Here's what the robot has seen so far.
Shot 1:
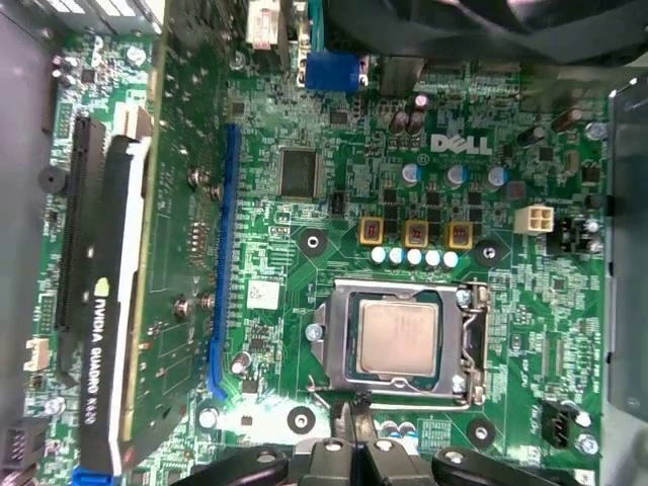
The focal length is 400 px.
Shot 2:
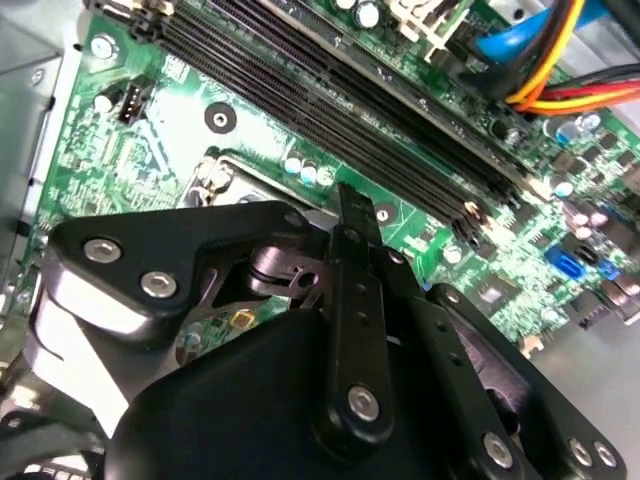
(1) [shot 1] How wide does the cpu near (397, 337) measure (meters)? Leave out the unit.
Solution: 0.032
